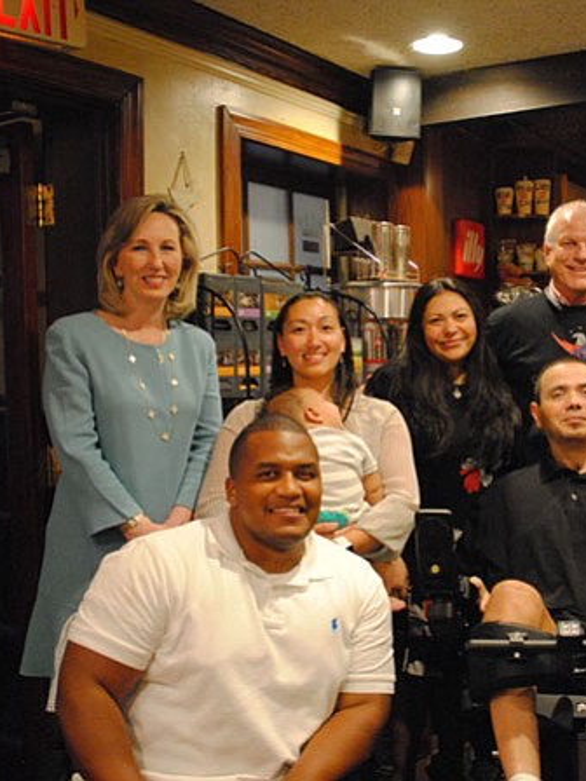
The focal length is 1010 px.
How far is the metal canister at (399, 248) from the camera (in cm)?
419.1
